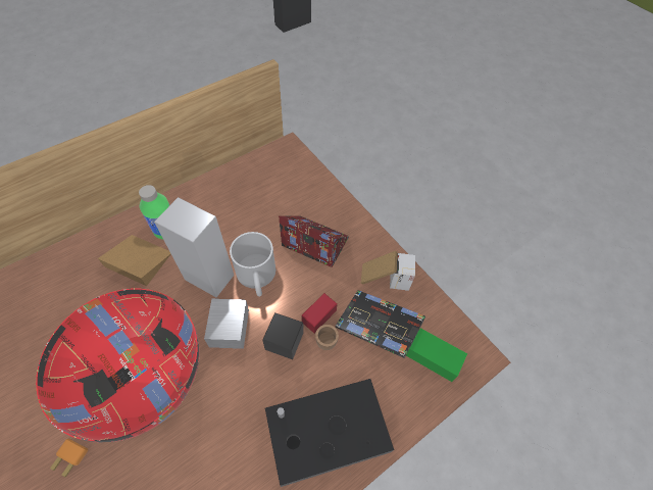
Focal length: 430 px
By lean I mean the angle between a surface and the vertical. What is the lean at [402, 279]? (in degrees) 2
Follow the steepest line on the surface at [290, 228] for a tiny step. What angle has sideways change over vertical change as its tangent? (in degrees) 0
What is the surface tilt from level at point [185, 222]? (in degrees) 0
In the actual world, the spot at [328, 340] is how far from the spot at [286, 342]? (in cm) 9.1
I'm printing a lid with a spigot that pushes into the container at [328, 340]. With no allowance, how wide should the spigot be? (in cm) 3.2
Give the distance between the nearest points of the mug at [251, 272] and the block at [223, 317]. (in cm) 2.2
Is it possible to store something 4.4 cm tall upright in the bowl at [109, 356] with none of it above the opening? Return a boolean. True
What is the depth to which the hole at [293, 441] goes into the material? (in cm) 1.6
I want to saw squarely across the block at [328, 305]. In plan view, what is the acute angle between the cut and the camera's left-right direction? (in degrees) 39
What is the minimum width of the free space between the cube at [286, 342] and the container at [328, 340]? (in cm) 2.4
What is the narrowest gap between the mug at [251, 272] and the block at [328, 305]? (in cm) 8.4
